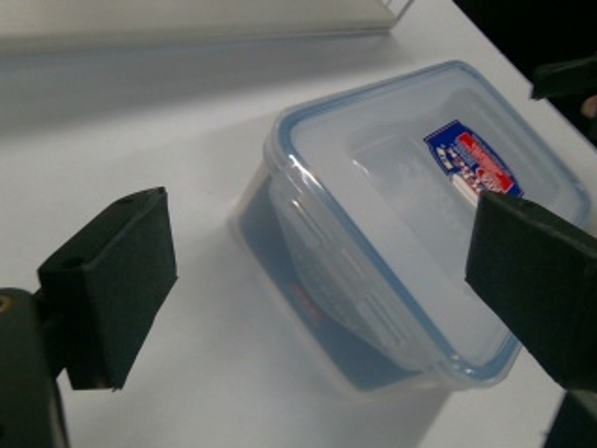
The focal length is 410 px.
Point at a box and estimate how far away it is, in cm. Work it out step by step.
Location: (387, 154)
Edges: (312, 103), (518, 346)
Span in pixels = √((518 − 312)² + (346 − 103)²) = 319 px
True span ≈ 12.2 cm
Depth = focal length × true span / span in pixels = 410 × 12.2 / 319 = 15.7 cm
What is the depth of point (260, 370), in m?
0.169
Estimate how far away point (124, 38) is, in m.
0.221
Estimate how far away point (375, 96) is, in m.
0.189
